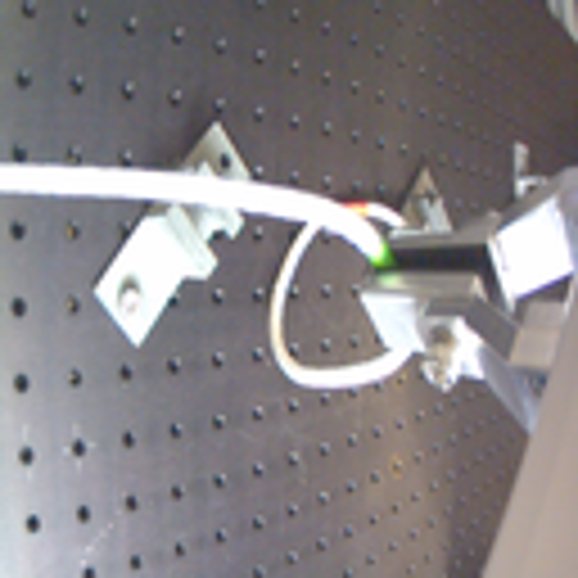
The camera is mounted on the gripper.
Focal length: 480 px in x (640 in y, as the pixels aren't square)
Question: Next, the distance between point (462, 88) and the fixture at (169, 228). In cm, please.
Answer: approx. 29.3cm

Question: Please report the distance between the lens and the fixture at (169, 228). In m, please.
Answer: approx. 0.207m

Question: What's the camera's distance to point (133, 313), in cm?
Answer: approx. 21.2cm

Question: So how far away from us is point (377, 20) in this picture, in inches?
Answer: approx. 12.5in

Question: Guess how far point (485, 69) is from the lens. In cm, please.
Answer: approx. 40.9cm

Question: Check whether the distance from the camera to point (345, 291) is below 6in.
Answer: no

